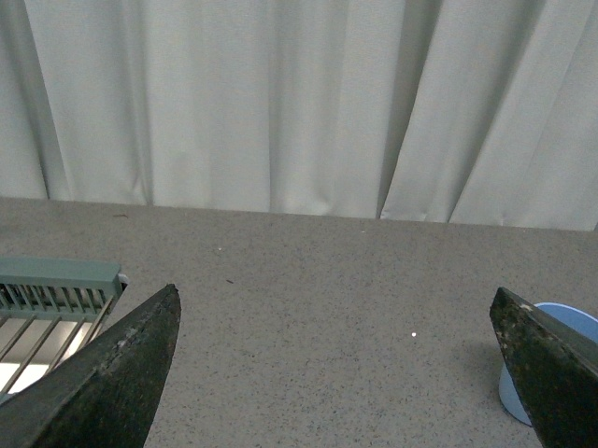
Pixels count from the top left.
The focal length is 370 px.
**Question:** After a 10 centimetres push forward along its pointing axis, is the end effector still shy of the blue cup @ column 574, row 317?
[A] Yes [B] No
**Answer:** [A]

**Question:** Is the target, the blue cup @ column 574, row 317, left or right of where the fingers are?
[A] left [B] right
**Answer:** [B]

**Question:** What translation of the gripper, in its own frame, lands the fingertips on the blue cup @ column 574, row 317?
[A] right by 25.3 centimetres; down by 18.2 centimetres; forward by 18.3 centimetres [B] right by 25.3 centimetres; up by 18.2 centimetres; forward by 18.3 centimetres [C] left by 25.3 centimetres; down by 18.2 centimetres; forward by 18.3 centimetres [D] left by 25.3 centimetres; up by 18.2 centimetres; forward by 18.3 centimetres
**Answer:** [A]

